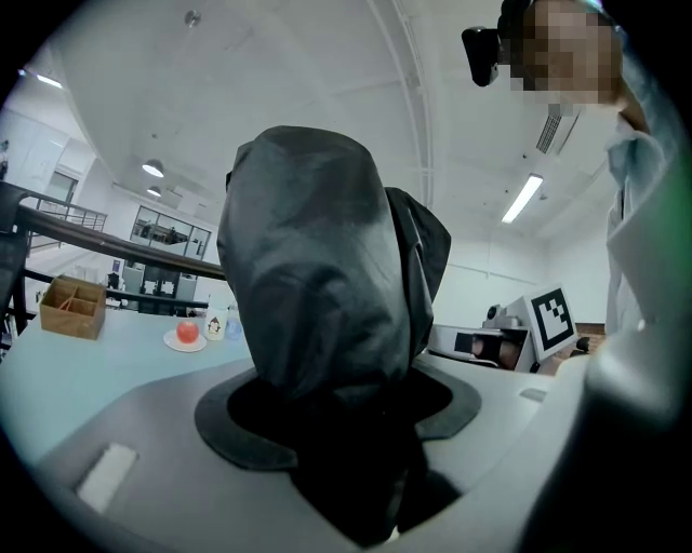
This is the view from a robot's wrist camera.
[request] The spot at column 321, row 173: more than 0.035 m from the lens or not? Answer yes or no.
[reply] Yes.
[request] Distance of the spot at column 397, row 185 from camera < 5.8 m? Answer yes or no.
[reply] Yes.
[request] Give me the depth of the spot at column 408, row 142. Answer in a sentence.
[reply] The photo places the spot at column 408, row 142 at a depth of 2.12 m.
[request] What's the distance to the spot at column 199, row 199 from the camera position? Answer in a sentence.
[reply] The camera is separated from the spot at column 199, row 199 by 4.17 m.
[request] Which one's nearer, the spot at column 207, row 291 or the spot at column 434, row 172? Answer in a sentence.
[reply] Checking the spot at column 207, row 291 against the spot at column 434, row 172, the one with less depth is the spot at column 434, row 172.
